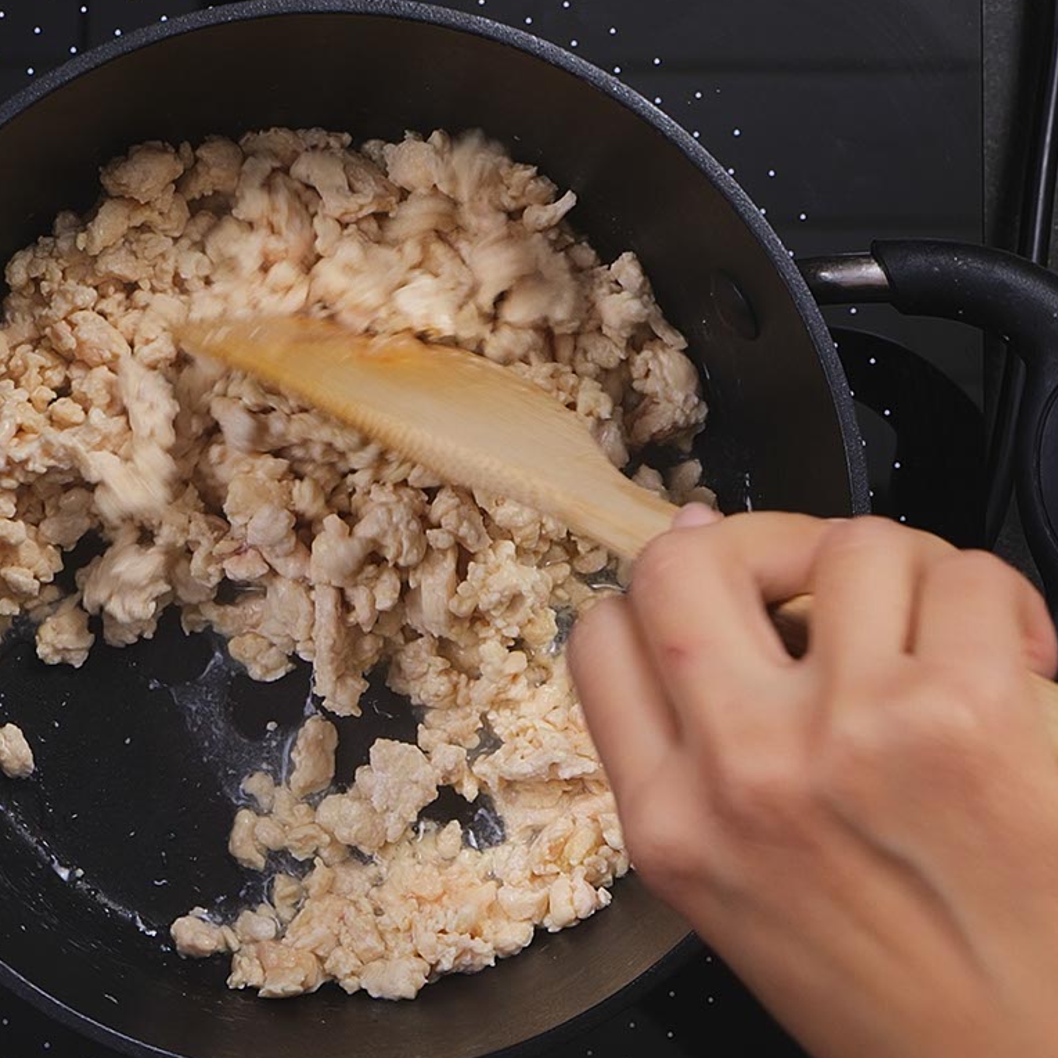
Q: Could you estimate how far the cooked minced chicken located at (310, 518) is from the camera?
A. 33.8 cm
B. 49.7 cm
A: B
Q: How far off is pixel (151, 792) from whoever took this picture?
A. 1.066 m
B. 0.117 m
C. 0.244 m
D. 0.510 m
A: D
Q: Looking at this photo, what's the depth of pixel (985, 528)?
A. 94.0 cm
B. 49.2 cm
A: B
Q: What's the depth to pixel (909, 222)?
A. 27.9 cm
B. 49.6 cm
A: B
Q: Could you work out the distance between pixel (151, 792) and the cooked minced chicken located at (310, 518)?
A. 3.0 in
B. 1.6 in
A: A
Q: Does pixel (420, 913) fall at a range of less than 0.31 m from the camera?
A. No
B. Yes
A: A
